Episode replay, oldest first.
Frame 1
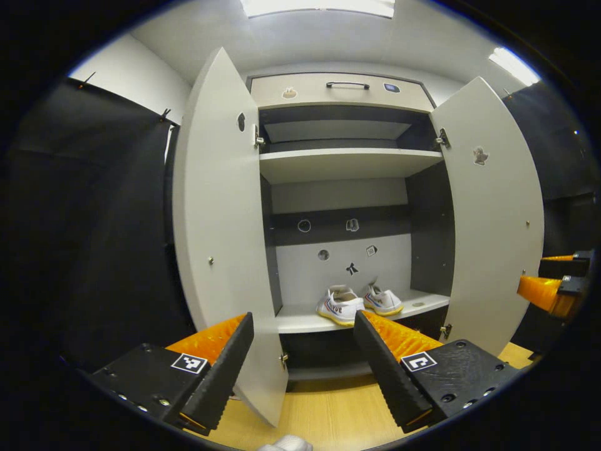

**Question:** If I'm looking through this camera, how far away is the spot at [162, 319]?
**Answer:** 25.8 inches

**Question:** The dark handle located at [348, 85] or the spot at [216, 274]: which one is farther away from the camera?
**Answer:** the dark handle located at [348, 85]

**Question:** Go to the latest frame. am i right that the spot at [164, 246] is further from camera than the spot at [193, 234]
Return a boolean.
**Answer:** true

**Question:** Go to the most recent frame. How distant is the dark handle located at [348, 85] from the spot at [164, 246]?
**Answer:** 38.9 inches

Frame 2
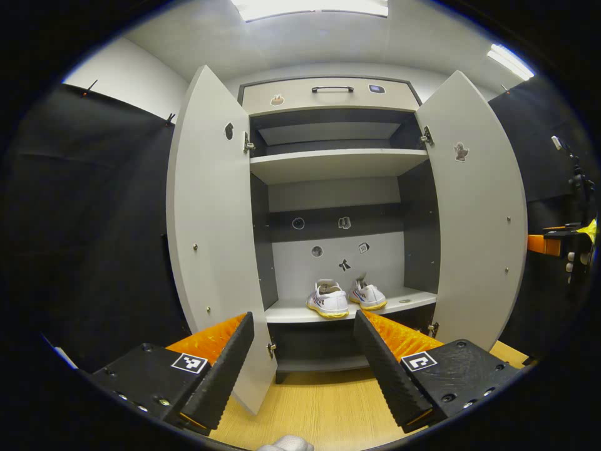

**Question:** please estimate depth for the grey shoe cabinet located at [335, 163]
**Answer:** 19.6 inches

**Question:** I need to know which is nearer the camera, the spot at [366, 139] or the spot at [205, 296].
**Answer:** the spot at [205, 296]

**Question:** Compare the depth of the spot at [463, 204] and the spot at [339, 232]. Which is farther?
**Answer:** the spot at [339, 232]

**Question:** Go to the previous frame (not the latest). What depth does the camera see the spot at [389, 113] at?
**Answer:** 16.5 inches

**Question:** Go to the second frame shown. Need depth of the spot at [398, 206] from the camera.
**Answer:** 26.3 inches

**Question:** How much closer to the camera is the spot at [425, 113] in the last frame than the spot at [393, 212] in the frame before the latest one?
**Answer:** 10.9 inches

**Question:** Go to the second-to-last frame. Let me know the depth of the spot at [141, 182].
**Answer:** 25.9 inches

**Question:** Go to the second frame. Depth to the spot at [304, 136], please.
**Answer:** 24.2 inches

